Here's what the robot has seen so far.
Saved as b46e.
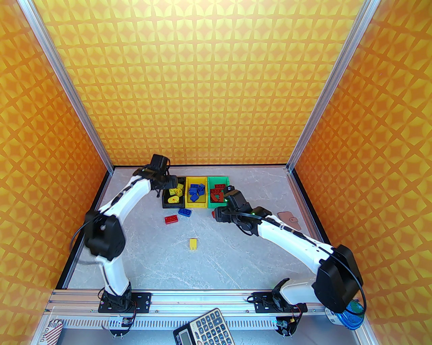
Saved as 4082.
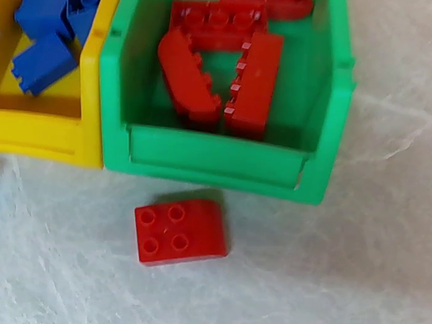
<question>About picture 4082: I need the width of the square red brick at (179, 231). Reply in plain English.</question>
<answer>Around 3.4 cm, I'd say.</answer>
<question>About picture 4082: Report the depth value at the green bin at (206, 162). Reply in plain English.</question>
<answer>It's about 21.5 cm away.</answer>
